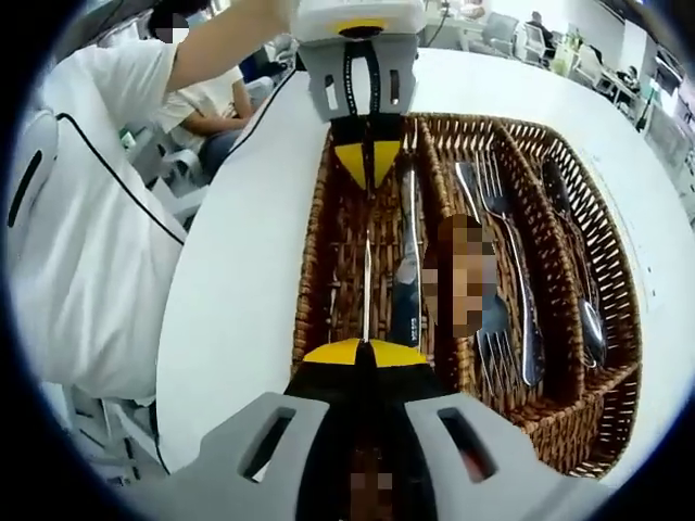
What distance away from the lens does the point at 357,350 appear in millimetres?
102

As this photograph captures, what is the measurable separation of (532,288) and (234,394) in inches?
9.85

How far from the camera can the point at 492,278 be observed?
14.6 cm

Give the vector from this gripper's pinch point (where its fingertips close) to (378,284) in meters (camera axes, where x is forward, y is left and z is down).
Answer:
(0.033, -0.001, -0.026)

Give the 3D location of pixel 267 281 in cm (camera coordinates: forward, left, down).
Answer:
(18.4, 7.9, 3.3)

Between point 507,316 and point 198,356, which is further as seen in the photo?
point 198,356

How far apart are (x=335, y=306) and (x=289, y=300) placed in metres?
0.042

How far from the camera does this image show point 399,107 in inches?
5.62

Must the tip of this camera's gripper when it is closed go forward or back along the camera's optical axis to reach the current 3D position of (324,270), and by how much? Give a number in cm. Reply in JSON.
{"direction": "forward", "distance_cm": 2.6}

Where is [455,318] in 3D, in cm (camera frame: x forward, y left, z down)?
(11.4, -5.2, 4.1)

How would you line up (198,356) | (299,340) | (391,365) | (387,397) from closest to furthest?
(387,397) → (391,365) → (299,340) → (198,356)

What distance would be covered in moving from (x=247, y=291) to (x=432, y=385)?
0.169 metres

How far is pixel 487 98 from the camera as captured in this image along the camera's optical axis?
0.289m

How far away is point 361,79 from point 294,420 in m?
0.482

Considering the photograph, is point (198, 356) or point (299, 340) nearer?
point (299, 340)

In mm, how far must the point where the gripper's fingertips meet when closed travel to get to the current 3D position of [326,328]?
40

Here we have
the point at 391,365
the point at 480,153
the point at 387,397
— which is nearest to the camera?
the point at 387,397

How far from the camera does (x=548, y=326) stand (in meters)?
0.113

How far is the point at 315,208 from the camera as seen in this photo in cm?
14.7

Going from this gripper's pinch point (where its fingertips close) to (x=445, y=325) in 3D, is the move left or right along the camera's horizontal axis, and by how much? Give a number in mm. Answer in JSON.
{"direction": "right", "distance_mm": 41}

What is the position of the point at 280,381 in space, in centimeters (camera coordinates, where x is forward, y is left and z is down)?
(14.1, 5.9, 10.3)

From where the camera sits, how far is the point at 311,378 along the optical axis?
0.243 feet

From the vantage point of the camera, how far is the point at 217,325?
6.62 inches

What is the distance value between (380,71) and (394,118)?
0.038 m

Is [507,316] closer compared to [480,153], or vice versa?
[507,316]

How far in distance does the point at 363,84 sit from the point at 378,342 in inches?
16.42

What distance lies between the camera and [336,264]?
173 mm
